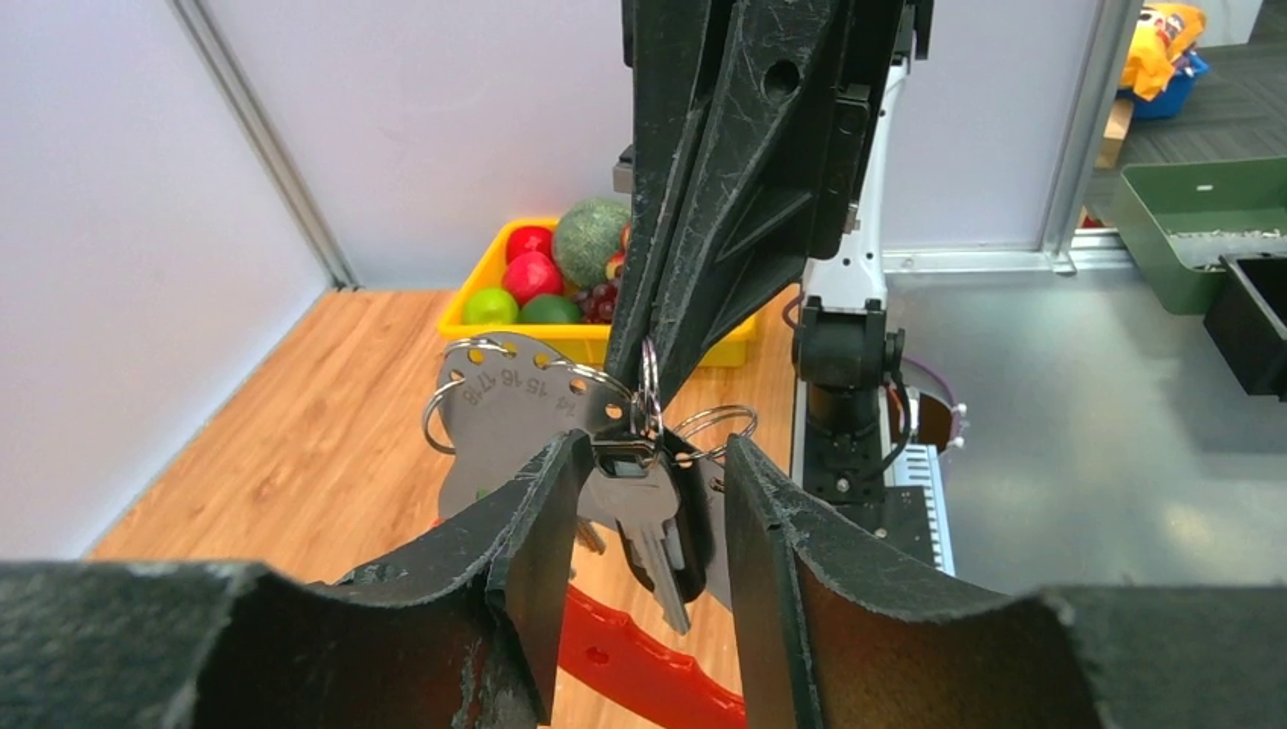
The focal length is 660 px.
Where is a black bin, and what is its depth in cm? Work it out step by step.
Location: (1245, 319)
Edge pixels: (1245, 255), (1245, 389)
Apparent size = 389 - 255 = 134 px
Physical size ≈ 12.7 cm
Depth = focal length * physical size / apparent size = 660 * 12.7 / 134 = 62.6 cm
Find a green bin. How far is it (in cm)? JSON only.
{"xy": [1208, 204], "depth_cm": 77.5}
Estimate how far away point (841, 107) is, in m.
0.17
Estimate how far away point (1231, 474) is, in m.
0.54
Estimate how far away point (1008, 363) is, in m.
0.67
